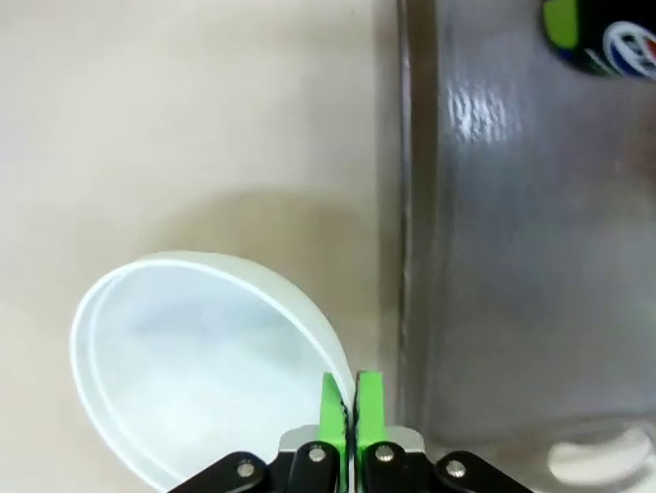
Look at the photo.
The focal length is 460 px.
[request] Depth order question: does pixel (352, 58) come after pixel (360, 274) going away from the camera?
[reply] no
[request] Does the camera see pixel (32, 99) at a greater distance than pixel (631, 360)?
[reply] no
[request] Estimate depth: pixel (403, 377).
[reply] I'd say 20.6 cm.
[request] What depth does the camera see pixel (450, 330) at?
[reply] The camera is 22.0 cm from pixel (450, 330).
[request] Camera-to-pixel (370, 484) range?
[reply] About 9.0 cm.
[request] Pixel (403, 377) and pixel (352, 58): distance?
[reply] Roughly 14.3 cm.
